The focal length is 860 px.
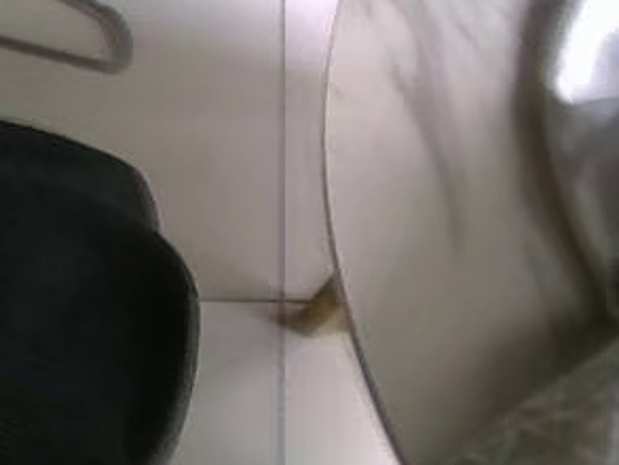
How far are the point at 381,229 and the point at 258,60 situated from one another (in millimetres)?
529

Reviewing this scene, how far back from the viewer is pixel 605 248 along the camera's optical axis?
0.304 meters

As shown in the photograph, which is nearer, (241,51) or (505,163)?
(505,163)

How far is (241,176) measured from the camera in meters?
0.764

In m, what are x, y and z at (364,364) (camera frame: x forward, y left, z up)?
(0.290, -0.018, -0.044)

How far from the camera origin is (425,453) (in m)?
0.280

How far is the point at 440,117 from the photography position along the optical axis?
32.3 centimetres

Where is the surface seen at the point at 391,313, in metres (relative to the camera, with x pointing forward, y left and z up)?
(0.296, -0.028, -0.028)

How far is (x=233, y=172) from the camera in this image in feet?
2.510

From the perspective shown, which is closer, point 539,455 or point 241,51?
point 539,455

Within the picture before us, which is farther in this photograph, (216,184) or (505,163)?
(216,184)

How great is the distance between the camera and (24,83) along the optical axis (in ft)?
2.501

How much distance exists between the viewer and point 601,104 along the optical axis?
1.052 feet

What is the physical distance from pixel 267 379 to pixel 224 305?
2.86 inches

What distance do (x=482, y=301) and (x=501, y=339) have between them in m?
0.014

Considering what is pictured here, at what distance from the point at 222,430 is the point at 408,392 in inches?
17.50

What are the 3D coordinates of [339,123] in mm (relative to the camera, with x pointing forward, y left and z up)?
(316, -11, 41)

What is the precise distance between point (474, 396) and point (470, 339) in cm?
1.9

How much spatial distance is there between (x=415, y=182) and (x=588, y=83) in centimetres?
7.9

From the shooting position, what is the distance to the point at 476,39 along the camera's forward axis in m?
0.336

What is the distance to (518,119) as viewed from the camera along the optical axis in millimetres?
327
